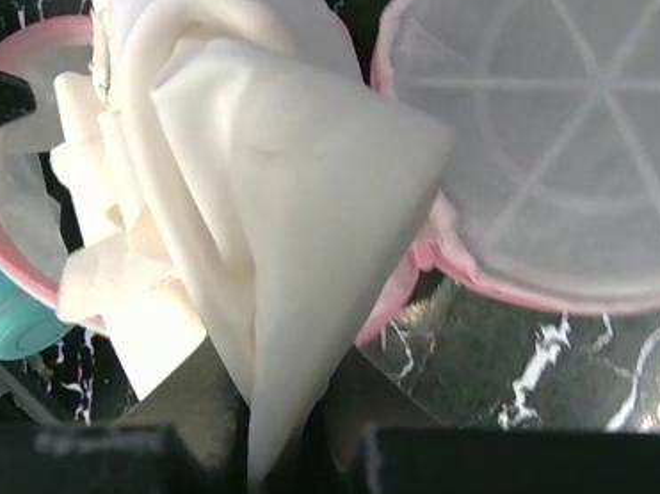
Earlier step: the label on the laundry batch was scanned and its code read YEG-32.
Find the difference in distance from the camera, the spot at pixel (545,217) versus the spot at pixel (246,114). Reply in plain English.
The spot at pixel (545,217) sits 16.9 cm further back.
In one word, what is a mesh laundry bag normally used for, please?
Washing
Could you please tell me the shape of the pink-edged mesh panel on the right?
Round, like a disc
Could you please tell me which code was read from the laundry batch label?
The laundry batch label's code was YEG-32.
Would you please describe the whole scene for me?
A gripper at the bottom of the view is holding a bunched piece of cream-white fabric. Behind it are pale mesh pieces with pink edging, resting on a dark, marble-patterned surface with white veins. Part of a teal object is visible at the left edge.
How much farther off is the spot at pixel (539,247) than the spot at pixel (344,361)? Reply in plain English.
Close to 16.0 cm.
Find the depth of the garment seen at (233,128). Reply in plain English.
Its depth is about 9.2 cm.
